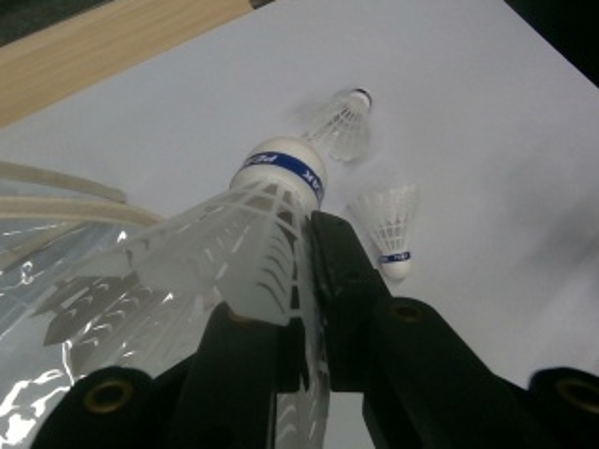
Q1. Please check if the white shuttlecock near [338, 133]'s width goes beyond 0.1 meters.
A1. No

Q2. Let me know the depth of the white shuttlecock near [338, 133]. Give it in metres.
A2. 0.411 meters

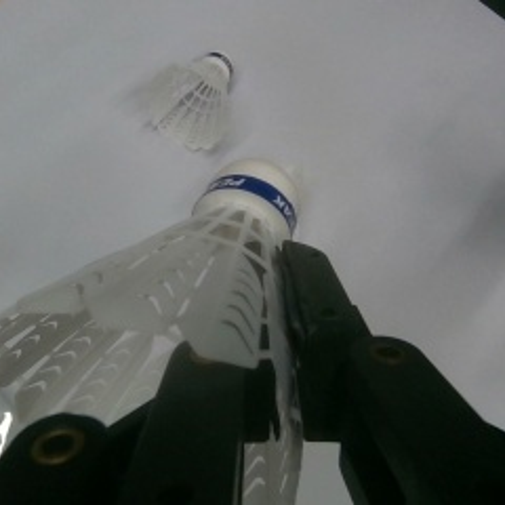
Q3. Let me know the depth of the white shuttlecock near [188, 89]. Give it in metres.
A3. 0.346 meters

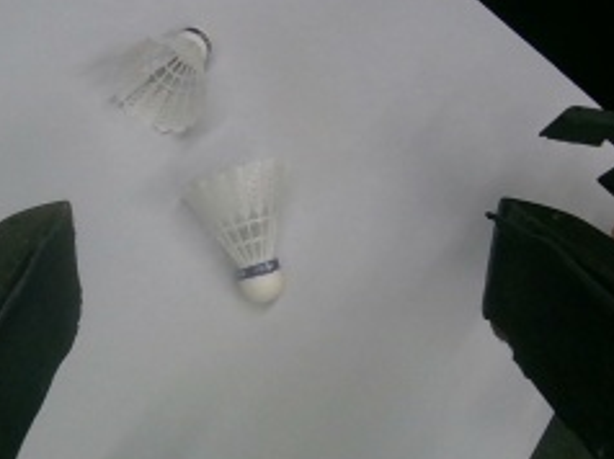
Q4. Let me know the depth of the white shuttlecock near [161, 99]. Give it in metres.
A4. 0.374 meters

